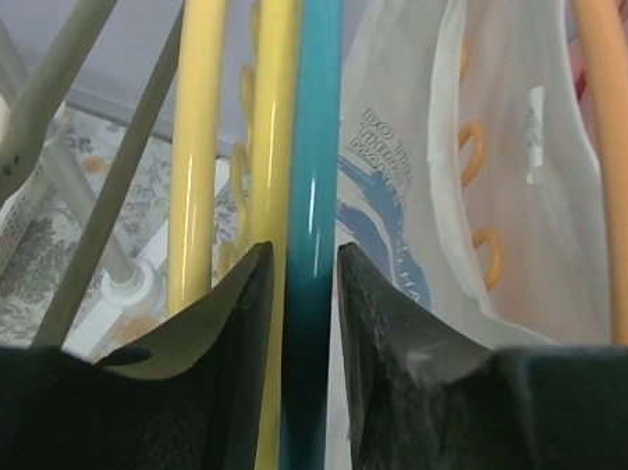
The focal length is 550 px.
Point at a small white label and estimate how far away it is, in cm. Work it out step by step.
Location: (534, 128)
Endpoints: (534, 88), (534, 181)
Size in pixels = 181 - 88 = 93 px
Actual size ~ 3.0 cm
Distance = focal length * actual size / size in pixels = 550 * 3.0 / 93 = 17.7 cm
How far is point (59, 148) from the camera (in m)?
0.395
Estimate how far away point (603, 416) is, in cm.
3.2
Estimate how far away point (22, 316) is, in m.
0.575
